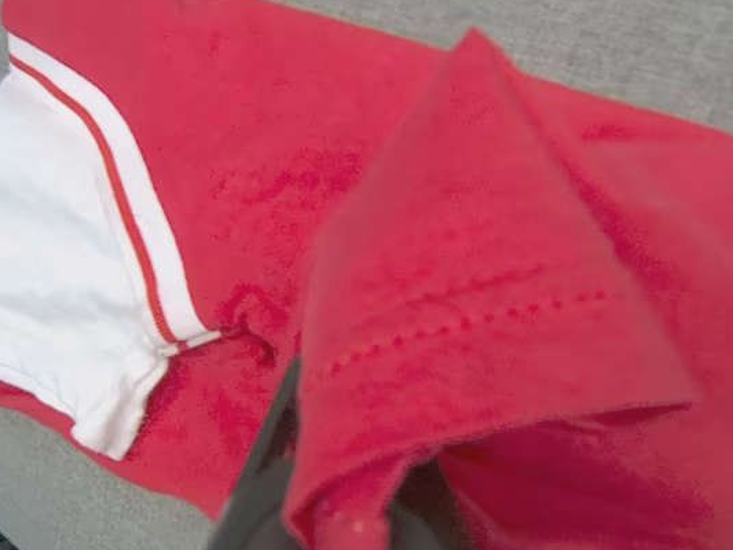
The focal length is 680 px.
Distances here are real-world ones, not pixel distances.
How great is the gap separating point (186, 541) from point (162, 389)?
52 millimetres

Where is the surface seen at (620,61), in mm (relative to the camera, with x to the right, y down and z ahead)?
(59, -50, 166)

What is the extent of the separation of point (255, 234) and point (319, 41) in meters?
0.06

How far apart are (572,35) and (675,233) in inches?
2.23

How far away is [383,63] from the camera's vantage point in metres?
0.19

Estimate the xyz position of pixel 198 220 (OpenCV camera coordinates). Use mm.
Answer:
(-50, -16, 199)

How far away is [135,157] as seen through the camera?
0.21 metres

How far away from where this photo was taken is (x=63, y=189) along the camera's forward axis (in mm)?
218

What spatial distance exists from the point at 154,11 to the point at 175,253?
0.08 m

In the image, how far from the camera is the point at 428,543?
68mm

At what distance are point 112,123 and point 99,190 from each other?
0.074 feet

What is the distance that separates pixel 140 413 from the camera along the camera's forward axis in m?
0.21

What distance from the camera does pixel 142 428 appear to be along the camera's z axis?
0.685 ft

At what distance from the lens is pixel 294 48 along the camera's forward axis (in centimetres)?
19.9

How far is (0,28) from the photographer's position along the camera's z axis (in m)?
0.27

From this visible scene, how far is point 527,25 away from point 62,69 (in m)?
0.15

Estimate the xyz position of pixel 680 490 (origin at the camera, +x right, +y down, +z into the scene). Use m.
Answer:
(0.064, 0.044, 0.142)

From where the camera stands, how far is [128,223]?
207 mm
